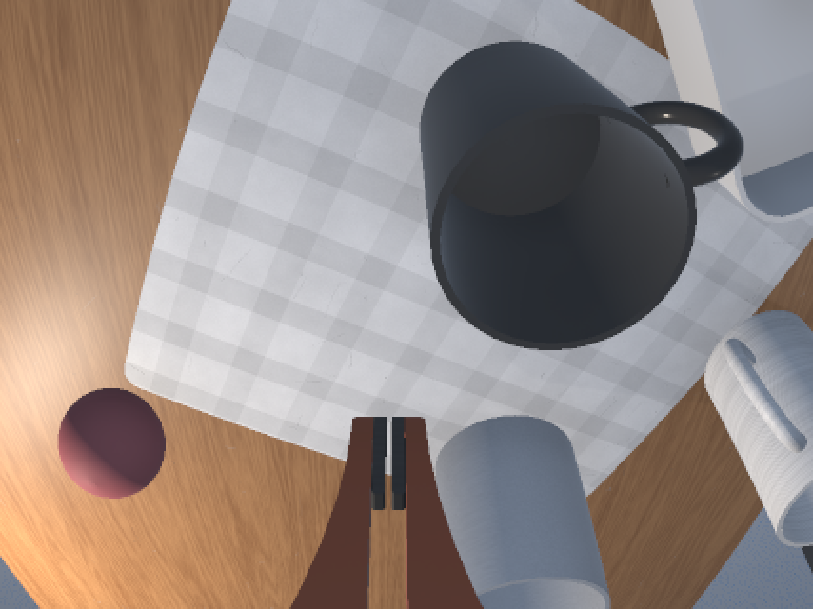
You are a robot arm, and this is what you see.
Need the left-right offset of the mug at pixel (524, 530) wrt the fingertips. [centimeters] Format: JSON Count right as positive.
Answer: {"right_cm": 7.0}
I need to line up with the tray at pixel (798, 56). How far sideways, in centimeters? Format: JSON Use signs: + is right.
Answer: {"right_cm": 19.4}
How far in front of the end effector tip, along its axis, is the mug at pixel (524, 530), in centimeters? Format: JSON
Answer: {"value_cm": 9.6}
Along the approach vector, what's the offset from the TCP to the tray, in centimeters? Format: JSON
Answer: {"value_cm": 17.7}
Gripper pointing at the mug at pixel (558, 196) with under 5 cm of offset from its axis? Format: JSON
Answer: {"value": false}
I need to know whether the ball is less than 20 cm from the hand's fingertips. Format: JSON
Answer: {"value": false}
